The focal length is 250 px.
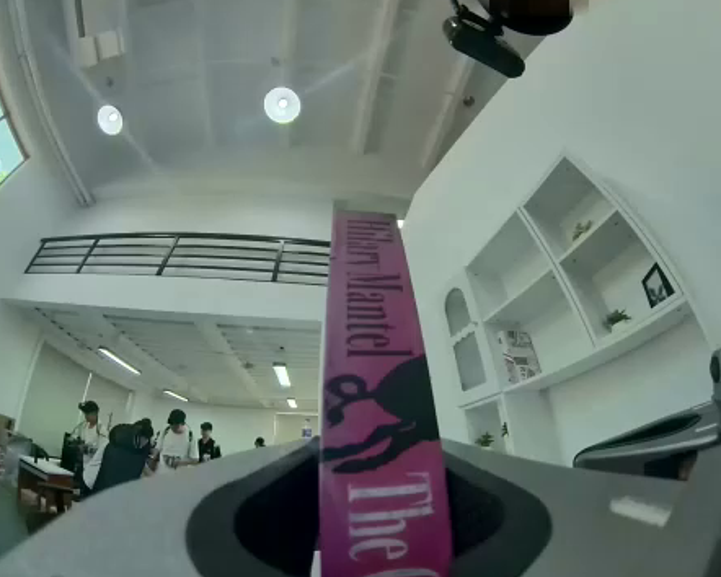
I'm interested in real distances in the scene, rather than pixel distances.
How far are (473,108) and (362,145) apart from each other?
6.422ft

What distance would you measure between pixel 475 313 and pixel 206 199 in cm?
433.9

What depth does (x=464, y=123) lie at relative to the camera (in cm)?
367.0

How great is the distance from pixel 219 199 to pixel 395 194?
9.891ft

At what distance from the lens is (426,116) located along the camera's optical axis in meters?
3.661

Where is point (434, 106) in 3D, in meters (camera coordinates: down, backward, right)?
(-3.010, -3.527, 1.193)

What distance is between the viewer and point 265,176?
403.6 centimetres

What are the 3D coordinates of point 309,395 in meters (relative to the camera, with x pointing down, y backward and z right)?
(2.306, -4.940, -1.125)

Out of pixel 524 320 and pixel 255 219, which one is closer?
pixel 524 320

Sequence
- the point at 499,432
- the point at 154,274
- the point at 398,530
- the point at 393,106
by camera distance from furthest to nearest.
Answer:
the point at 393,106
the point at 154,274
the point at 499,432
the point at 398,530

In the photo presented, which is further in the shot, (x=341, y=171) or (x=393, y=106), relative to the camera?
(x=341, y=171)

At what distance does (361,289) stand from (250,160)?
4.704m

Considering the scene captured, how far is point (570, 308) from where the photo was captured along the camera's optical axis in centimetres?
81.7

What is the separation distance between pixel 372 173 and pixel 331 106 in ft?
4.408

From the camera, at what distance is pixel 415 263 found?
2.636 metres

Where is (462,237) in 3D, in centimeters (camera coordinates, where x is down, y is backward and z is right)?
(-39.2, -175.2, 75.3)

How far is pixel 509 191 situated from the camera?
50.10 inches

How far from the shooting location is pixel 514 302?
2.895 ft

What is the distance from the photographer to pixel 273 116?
306.9 centimetres

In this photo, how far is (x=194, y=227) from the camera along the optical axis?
3259 millimetres

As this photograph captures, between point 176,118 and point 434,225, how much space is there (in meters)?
4.299

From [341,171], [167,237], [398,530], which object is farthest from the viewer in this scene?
[341,171]

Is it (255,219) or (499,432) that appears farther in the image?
(255,219)
